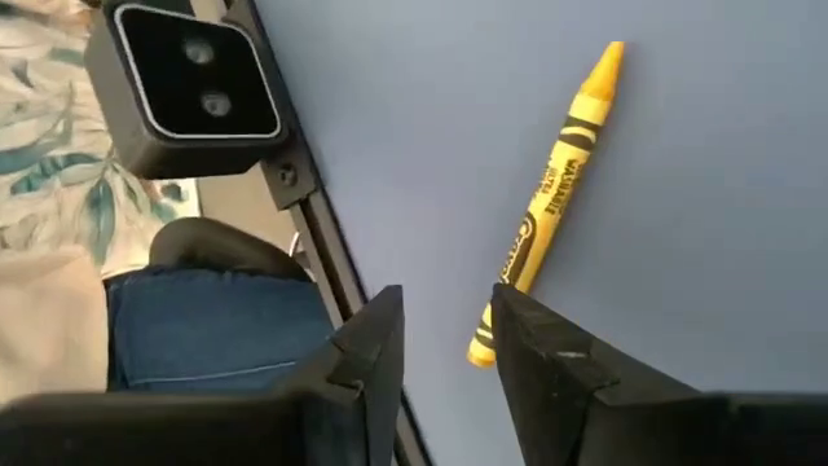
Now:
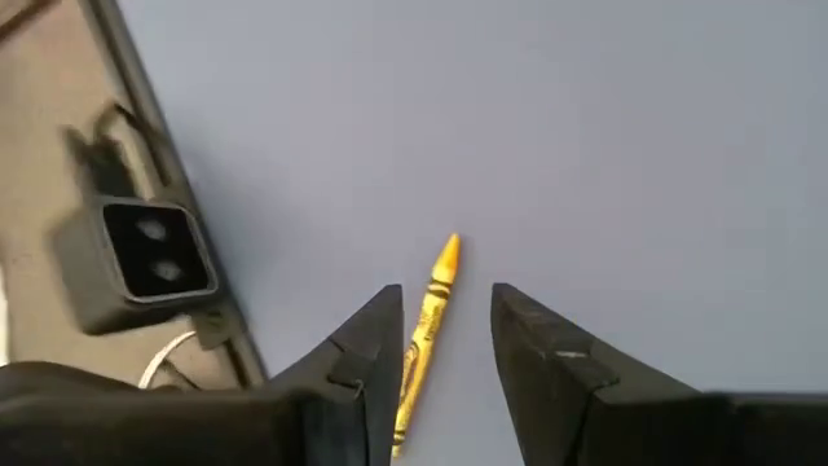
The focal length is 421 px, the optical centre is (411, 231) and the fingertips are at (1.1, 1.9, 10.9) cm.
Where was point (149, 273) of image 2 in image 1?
[190, 104]
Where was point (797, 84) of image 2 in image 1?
out of view
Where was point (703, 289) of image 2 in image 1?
out of view
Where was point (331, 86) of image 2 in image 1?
out of view
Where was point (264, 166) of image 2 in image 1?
out of view
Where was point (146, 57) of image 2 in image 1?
out of view
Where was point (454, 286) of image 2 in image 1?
[605, 126]
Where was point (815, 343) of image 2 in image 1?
out of view
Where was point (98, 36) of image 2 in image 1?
out of view
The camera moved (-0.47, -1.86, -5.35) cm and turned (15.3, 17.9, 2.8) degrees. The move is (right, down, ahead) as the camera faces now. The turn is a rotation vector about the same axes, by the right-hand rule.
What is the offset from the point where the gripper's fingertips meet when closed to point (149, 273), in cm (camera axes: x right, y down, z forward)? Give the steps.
In image 1: (190, 104)
Lens distortion: small
With the camera's turn undone = (190, 104) rotated by (-15.3, -17.9, -2.8) degrees = (-6, 221)
Disparity in x = -6 - 149 = -155 px
Pixels from centre = -6 - 411 = -417 px
Depth = (focal length · move right - pixels from centre · move ahead) / disparity = (421 · (-0.47) - (-417) · (-5.35)) / (-155) = (-197.87 - 2230.95) / (-155) = -2428.82 / (-155) = 15.7 cm
Right of the camera = (x - centre x) · depth / focal length = (149 - 411) · 15.7 / 421 = -9.8 cm
Down from the camera = (y - centre y) · depth / focal length = (273 - 231) · 15.7 / 421 = 1.6 cm
Offset = (right, down, depth) - fingertips = (-9.8, 1.6, 15.7) - (1.1, 1.9, 10.9) = (-10.9, -0.3, 4.8) cm
Between the fingers? no
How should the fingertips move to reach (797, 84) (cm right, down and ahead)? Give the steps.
In image 1: out of view, so can't triangulate
Estimated depth ≈ 14.3 cm
Right of the camera = (x - centre x) · depth / focal length = (797 - 411) · 14.3 / 421 = 13.1 cm
Down from the camera = (y - centre y) · depth / focal length = (84 - 231) · 14.3 / 421 = -5.0 cm
Offset = (right, down, depth) - fingertips = (13.1, -5.0, 14.3) - (1.1, 1.9, 10.9) = (12.0, -6.9, 3.4) cm
Between the fingers? no
